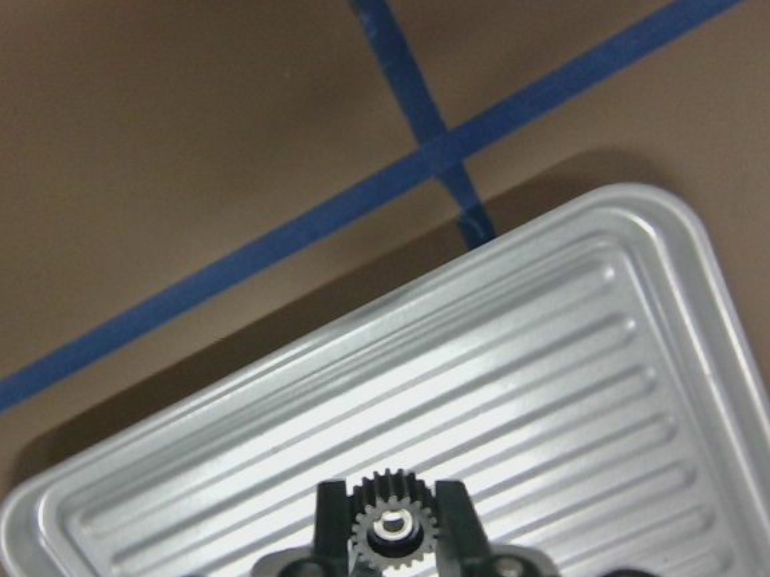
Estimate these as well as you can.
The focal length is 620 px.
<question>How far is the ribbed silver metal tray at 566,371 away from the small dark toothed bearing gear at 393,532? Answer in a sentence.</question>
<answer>The vector from the ribbed silver metal tray at 566,371 to the small dark toothed bearing gear at 393,532 has a length of 9.5 centimeters.</answer>
